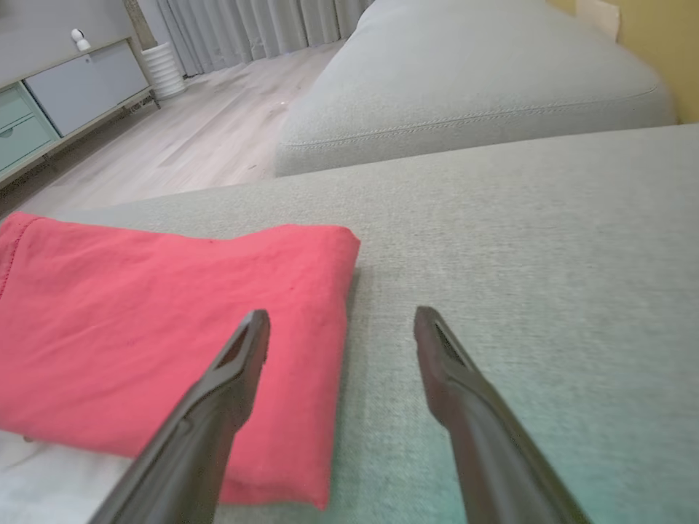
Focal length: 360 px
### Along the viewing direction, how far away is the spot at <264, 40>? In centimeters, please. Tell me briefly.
340.9 cm or so.

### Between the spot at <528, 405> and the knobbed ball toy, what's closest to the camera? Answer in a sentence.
I'd need a view that shows the knobbed ball toy, and this one doesn't.

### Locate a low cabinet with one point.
<1, 108>

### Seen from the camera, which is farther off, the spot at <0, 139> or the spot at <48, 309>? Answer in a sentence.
It's the spot at <0, 139>.

